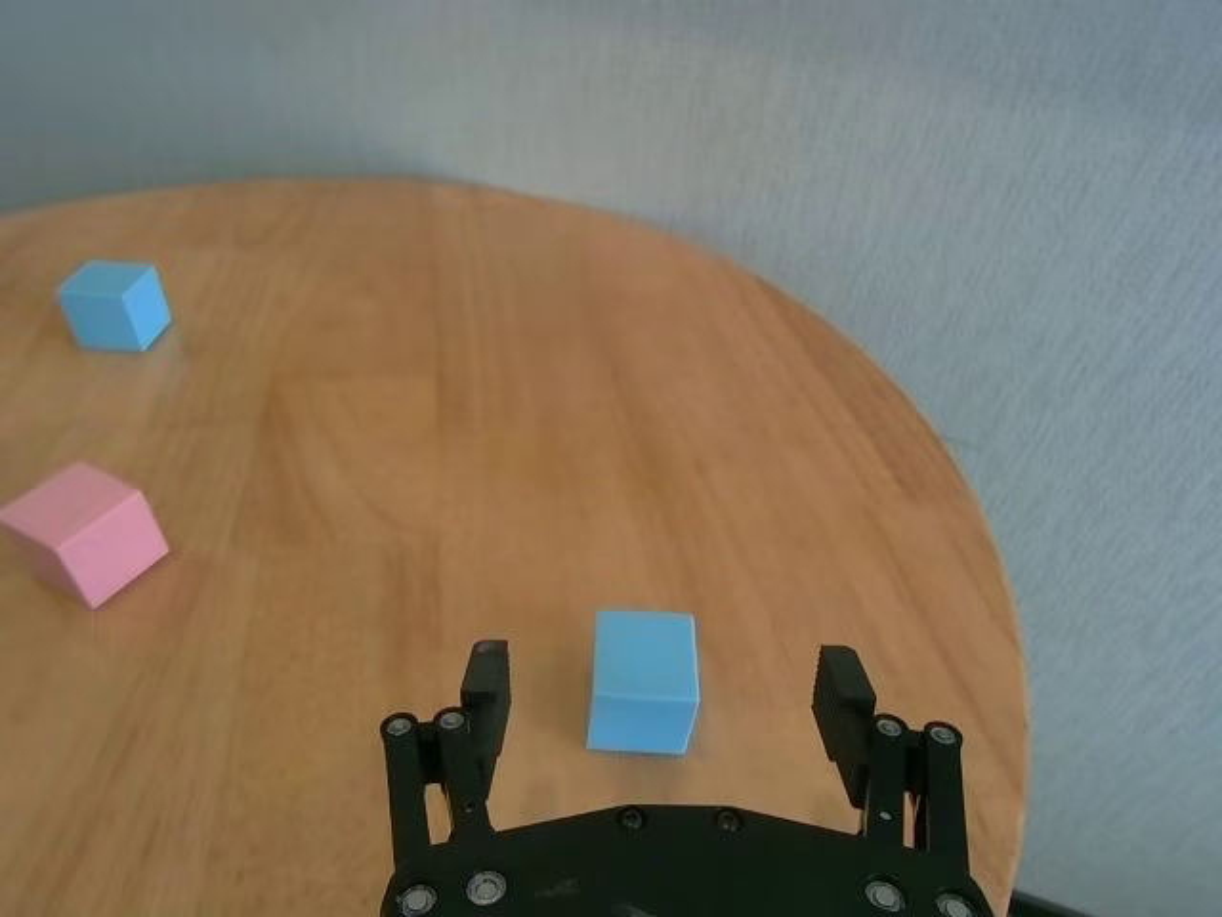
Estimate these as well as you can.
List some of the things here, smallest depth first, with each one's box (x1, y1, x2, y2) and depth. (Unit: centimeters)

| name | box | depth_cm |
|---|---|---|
| blue cube | [586, 611, 701, 755] | 20.6 |
| pink cube | [0, 462, 168, 608] | 23.2 |
| blue cube | [59, 262, 172, 352] | 33.7 |

